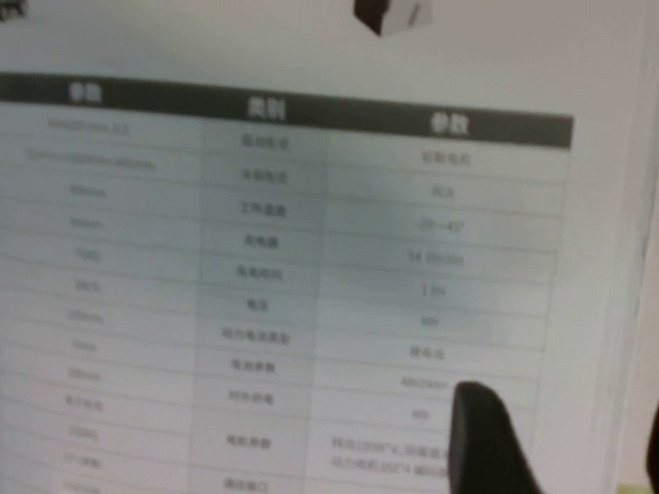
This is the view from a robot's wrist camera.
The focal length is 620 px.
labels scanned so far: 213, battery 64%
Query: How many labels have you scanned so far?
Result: 213 labels
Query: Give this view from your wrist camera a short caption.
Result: A blurry printed specification table in Chinese, with a dark header row, on a pale sheet.
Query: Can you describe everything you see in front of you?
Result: I see a pale printed sheet with a table of Chinese text, which has a dark header row and a shaded middle column. Parts of dark pictures show along the top edge, and dark finger-like shapes poke in at the lower right. The picture is blurry, so most of the small text is hard to read.
Query: Straight-line distance, the grey-headed table located at (x=310, y=114) to the point at (x=270, y=221) (cm)?
Result: roughly 3.0 cm
Query: Distance of the point at (x=375, y=332) from the lens (cm)?
Result: roughly 16.7 cm
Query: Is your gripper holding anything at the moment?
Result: No, I can't see anything held in my gripper.
